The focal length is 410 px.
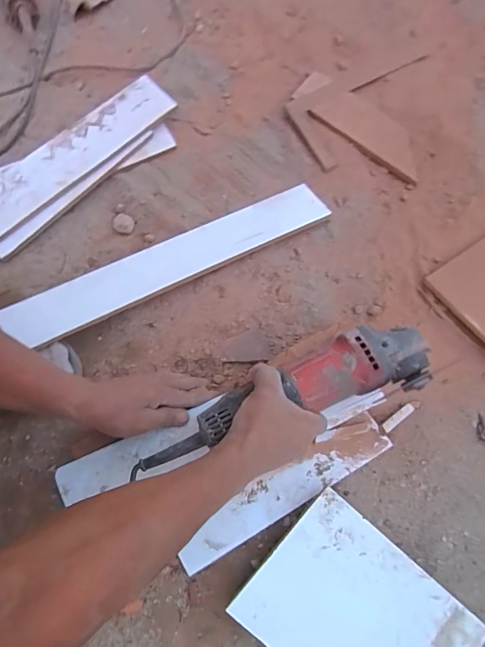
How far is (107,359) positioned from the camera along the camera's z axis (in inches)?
21.04

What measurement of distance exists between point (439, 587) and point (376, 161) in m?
0.635

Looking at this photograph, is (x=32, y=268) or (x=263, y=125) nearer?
(x=32, y=268)

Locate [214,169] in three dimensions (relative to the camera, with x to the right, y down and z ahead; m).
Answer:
(-0.054, -0.228, 0.690)

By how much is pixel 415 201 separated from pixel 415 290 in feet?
0.531

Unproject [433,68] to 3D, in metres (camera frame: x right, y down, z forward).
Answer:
(0.324, -0.431, 0.864)

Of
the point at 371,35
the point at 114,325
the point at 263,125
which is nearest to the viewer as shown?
the point at 114,325

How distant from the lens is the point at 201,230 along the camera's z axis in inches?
24.60

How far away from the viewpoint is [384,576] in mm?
442

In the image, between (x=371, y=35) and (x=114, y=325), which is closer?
(x=114, y=325)

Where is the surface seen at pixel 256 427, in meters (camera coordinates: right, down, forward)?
(0.009, 0.096, 0.347)

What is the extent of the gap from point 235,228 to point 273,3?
0.479 metres

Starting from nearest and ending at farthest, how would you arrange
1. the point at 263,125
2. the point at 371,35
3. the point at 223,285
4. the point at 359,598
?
the point at 359,598 → the point at 223,285 → the point at 263,125 → the point at 371,35

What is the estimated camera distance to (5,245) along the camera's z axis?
560mm

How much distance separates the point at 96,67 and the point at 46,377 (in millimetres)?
580

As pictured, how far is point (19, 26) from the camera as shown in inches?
28.54

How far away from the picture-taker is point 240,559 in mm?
456

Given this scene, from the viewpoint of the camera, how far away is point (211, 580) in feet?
1.450

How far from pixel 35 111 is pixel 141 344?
43.4cm

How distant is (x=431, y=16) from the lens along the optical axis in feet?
2.986

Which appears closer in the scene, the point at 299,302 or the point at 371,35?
the point at 299,302

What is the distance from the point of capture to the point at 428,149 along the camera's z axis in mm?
769

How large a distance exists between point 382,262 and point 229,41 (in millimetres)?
475
